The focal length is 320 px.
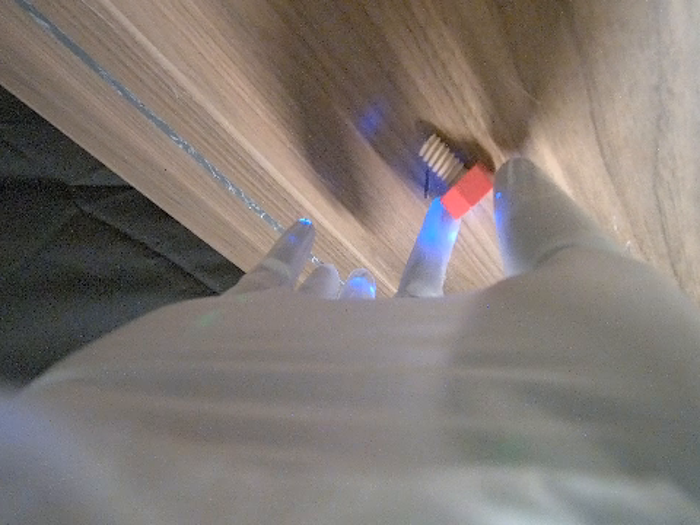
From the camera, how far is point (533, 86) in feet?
0.360

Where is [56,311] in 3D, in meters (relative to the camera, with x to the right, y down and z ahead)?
(-0.373, 0.059, 0.439)

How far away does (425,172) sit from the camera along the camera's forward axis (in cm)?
16.7

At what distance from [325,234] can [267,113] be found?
0.109 metres

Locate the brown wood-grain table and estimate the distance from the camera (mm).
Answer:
(656,161), 106 mm

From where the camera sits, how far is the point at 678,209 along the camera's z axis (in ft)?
0.374

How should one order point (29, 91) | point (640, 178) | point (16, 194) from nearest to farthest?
point (640, 178) < point (29, 91) < point (16, 194)

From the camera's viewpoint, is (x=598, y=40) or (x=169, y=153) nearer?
(x=598, y=40)

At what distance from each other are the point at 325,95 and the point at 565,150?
109mm

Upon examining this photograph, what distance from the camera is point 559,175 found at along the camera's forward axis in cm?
12.9

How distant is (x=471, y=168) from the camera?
14.3 cm

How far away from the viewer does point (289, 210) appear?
288mm

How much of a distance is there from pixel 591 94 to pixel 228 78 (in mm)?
178

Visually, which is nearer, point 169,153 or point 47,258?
point 169,153

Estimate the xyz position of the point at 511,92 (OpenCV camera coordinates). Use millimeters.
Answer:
(58, -56, 115)

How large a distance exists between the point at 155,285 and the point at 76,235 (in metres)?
0.106

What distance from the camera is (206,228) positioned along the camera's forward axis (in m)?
0.464

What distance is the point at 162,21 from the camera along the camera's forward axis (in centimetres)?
18.3
